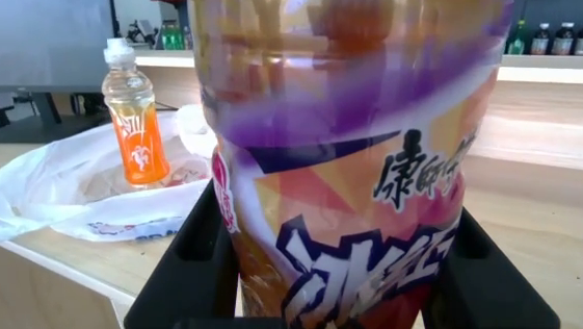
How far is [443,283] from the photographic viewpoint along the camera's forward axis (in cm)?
7.9

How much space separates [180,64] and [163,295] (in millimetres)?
731

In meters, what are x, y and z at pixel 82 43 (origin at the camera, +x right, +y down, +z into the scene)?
(-0.471, -0.273, 0.784)

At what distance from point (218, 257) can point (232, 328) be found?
23 millimetres

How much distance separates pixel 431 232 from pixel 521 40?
2095mm

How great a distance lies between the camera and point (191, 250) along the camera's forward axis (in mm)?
87

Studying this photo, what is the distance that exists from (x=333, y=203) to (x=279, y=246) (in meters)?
0.016

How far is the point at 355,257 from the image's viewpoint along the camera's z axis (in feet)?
0.227

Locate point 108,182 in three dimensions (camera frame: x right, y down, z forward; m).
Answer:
(-0.306, 0.031, 0.579)

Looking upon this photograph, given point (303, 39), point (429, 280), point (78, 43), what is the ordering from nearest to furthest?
point (303, 39)
point (429, 280)
point (78, 43)

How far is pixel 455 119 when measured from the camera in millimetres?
63

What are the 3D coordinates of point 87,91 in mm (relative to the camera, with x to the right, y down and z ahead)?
(-475, -171, 810)

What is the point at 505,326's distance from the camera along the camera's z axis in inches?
2.47

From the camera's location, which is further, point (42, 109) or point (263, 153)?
point (42, 109)

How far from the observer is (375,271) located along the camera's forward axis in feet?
0.235

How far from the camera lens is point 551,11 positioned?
1.672 metres

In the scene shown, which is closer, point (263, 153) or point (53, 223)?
point (263, 153)

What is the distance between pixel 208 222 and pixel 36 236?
51.7cm

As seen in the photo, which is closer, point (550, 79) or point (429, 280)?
point (429, 280)

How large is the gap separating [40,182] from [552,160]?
791 millimetres

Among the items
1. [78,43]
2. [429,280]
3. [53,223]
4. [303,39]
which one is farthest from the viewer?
[78,43]

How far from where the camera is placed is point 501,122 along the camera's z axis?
22.48 inches

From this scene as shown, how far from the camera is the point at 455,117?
62 millimetres
